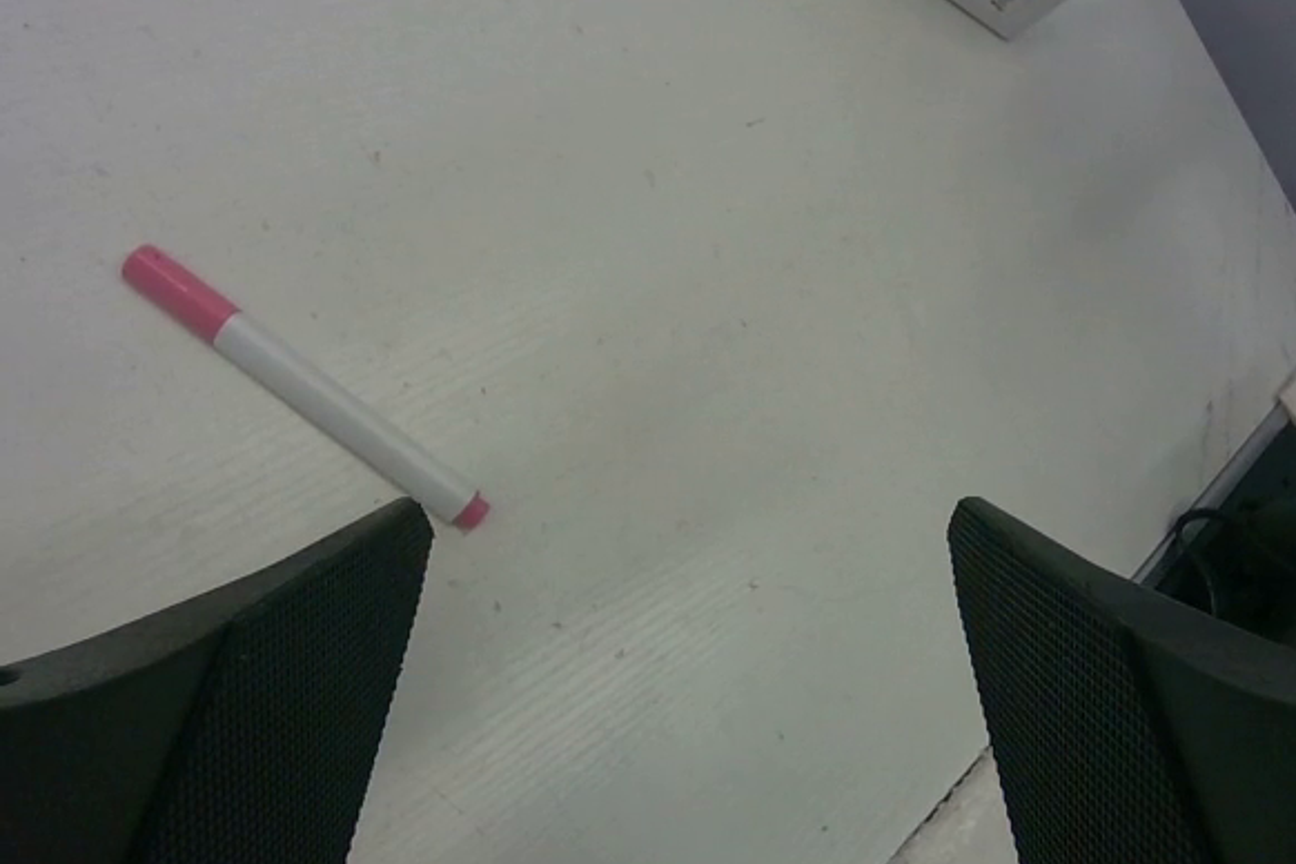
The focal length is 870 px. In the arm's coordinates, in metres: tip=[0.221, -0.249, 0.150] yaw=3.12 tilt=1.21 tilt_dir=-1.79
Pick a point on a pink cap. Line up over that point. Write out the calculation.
Pink cap: at (170, 286)
Where the gripper would land: (477, 623)
Offset right in the image: about -0.097 m
Offset up in the image: about 0.087 m
Image right, in the arm's axes = (cos(yaw), sin(yaw)) = (cos(3.12), sin(3.12)) = (-1.000, 0.022)
Image up, in the arm's axes = (-sin(yaw), cos(yaw)) = (-0.022, -1.000)
Move = offset right * image right + offset up * image up = -0.097 * (-1.000, 0.022) + 0.087 * (-0.022, -1.000) = (0.095, -0.089) m
New position = tip + move = (0.221, -0.249) + (0.095, -0.089) = (0.316, -0.338) m
Length of the move = sqrt(0.095^2 + (-0.089)^2) = 0.130 m
Lined up before moving (within 0.02 m)? 0.130 >= 0.02, so no
